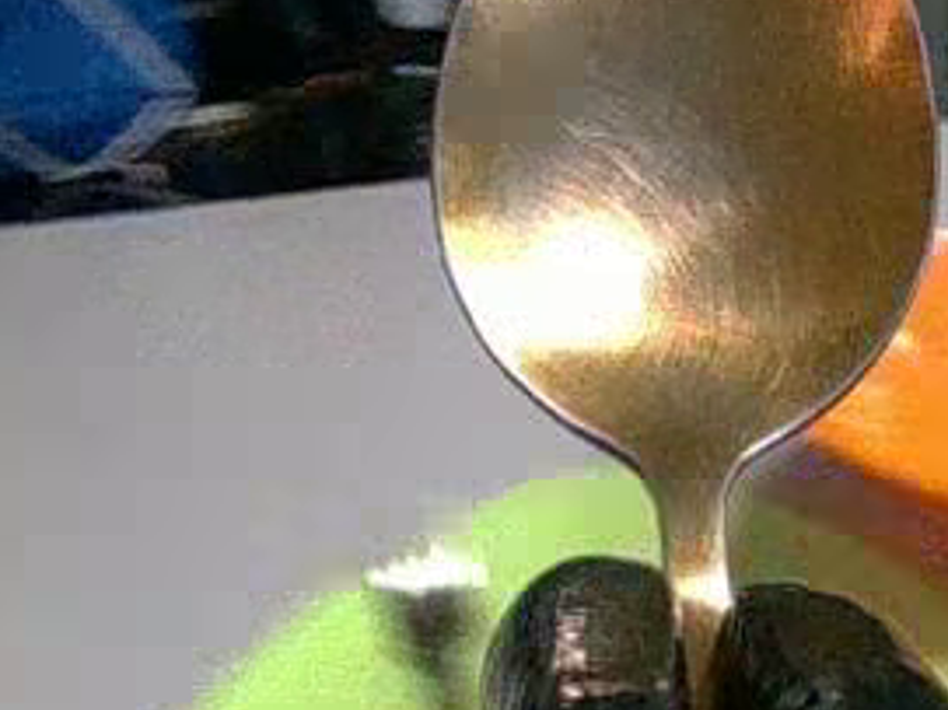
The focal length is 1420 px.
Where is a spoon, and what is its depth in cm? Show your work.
Pixel: (680, 99)
Endpoints: (434, 164), (882, 345)
Apparent size = sqrt((882 - 434)**2 + (345 - 164)**2) = 483 px
True size ~ 4.0 cm
Depth = focal length * true size / apparent size = 1420 * 4.0 / 483 = 11.8 cm
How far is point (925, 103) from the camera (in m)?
0.118
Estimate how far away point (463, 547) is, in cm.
41.8
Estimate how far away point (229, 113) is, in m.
1.051
